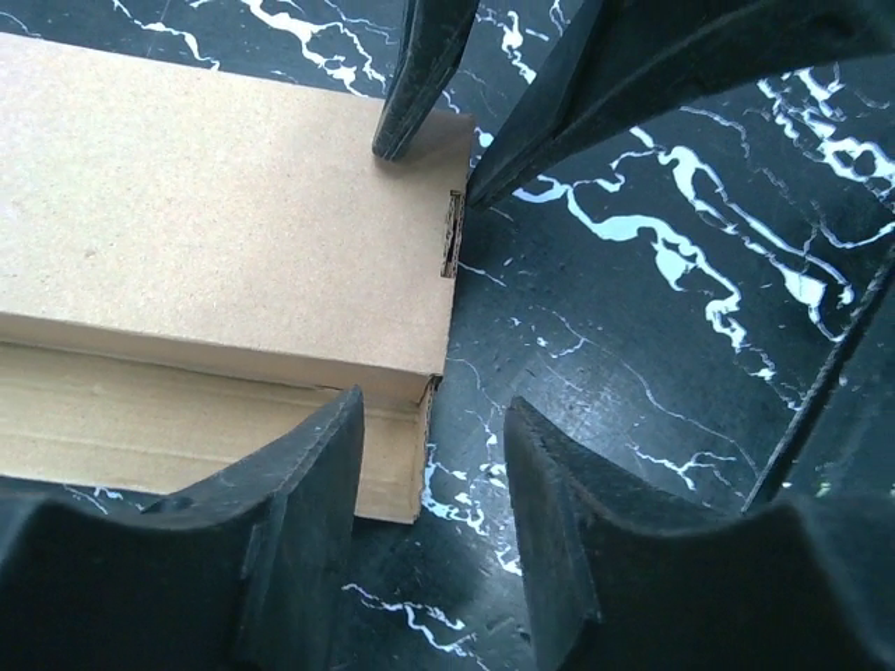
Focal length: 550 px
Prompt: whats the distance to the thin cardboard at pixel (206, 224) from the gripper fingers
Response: 8.9 centimetres

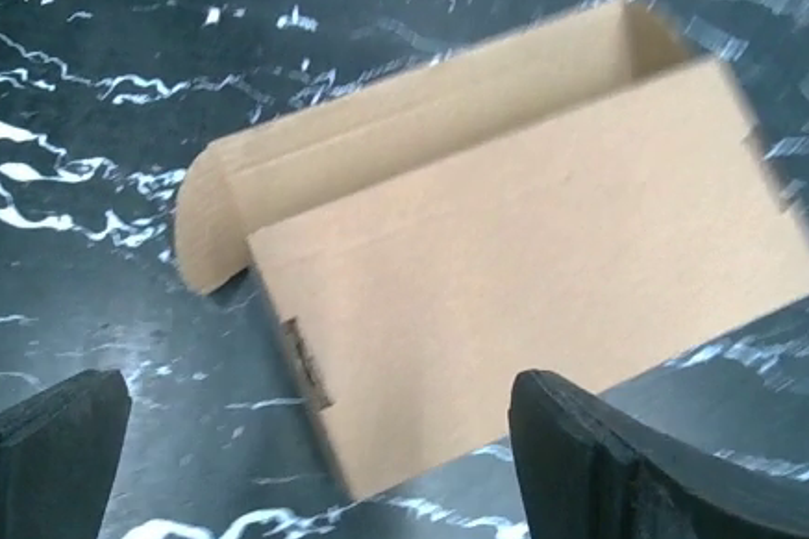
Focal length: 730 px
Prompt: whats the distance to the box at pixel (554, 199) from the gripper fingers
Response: 13.4 centimetres

